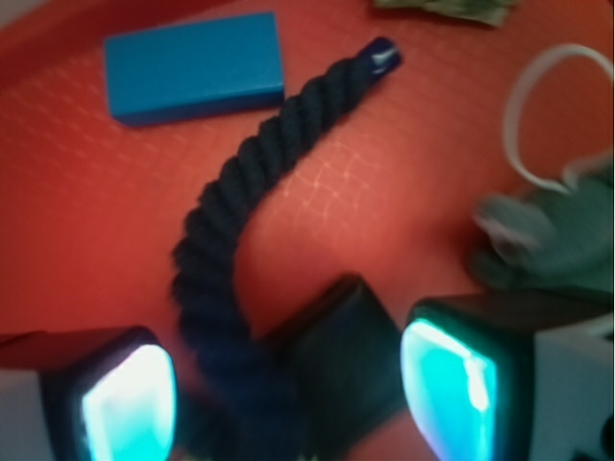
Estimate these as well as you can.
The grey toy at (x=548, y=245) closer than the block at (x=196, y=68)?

Yes

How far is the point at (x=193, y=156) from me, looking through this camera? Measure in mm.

117 mm

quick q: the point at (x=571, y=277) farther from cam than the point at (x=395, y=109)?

No

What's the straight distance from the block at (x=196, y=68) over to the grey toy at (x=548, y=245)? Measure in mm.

120 mm

